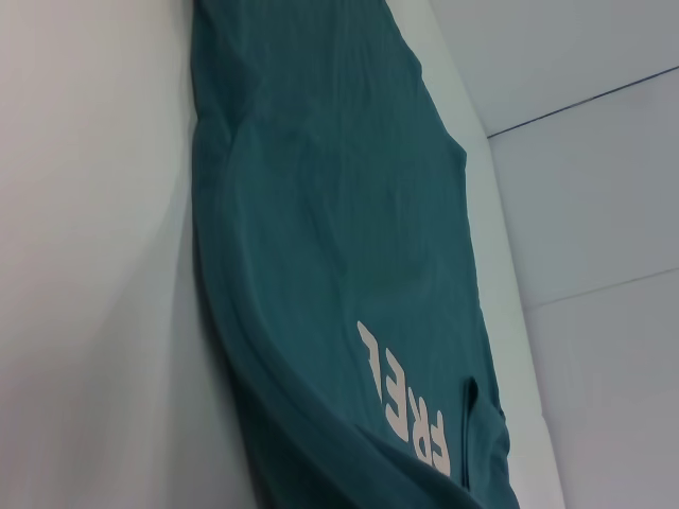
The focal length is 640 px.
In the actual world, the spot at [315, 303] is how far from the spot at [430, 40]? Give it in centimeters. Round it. 74 cm.
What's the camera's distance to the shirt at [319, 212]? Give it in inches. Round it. 15 in.
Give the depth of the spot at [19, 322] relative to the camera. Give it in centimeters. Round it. 17 cm.
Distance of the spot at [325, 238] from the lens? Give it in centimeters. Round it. 36 cm.
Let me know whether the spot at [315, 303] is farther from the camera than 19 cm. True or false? True.
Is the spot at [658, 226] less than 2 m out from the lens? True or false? True.
